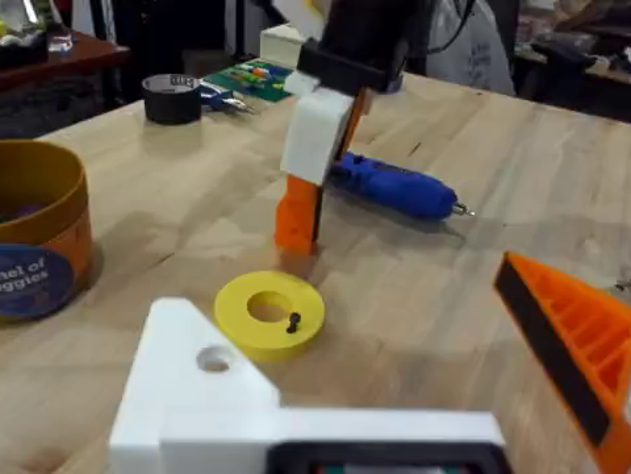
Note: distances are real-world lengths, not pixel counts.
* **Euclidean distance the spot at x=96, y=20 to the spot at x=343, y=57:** 216.8 cm
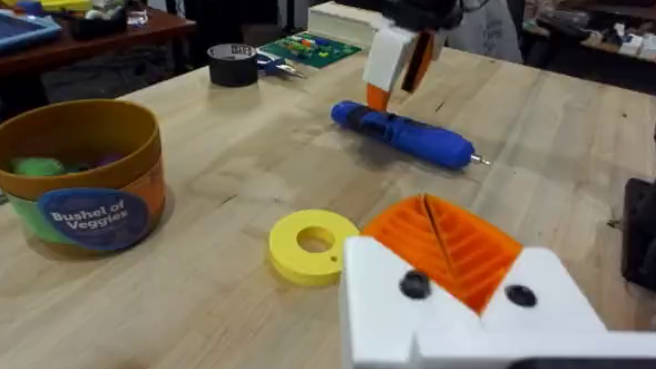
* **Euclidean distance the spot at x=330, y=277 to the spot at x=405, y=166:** 22.2 cm
